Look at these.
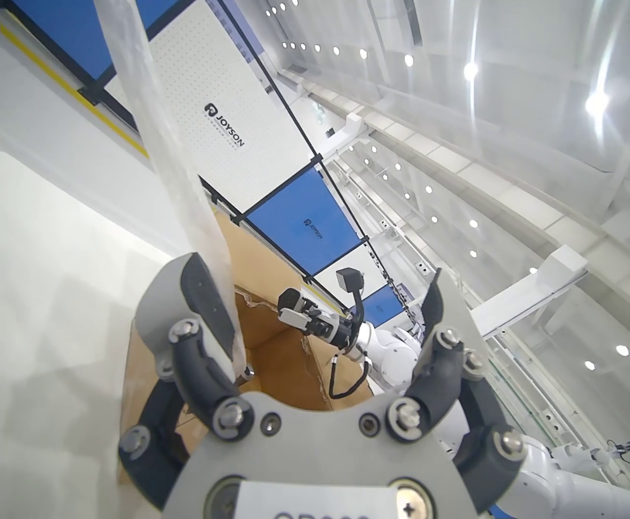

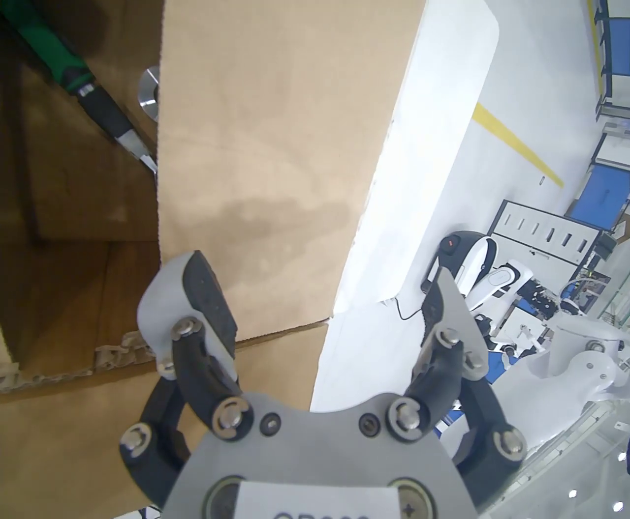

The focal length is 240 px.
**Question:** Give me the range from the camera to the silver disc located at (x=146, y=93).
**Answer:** 0.15 metres

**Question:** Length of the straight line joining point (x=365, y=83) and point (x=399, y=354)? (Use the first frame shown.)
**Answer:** 10.76 metres

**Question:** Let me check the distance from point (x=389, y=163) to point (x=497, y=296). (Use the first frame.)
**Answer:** 5.88 metres

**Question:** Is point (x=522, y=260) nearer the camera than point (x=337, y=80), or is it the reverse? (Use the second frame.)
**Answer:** Point (x=337, y=80)

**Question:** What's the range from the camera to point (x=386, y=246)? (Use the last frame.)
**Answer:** 0.50 metres

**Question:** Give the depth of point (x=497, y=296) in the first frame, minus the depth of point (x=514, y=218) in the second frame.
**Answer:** 3.60 metres

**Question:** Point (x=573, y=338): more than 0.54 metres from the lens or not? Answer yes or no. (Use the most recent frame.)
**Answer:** No

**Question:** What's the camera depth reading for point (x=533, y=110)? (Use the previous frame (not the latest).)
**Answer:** 4.71 metres

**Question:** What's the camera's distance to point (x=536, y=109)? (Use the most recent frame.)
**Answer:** 2.01 metres

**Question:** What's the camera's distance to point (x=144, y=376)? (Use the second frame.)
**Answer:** 0.12 metres

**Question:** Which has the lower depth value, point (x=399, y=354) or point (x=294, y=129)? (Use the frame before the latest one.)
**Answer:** Point (x=399, y=354)

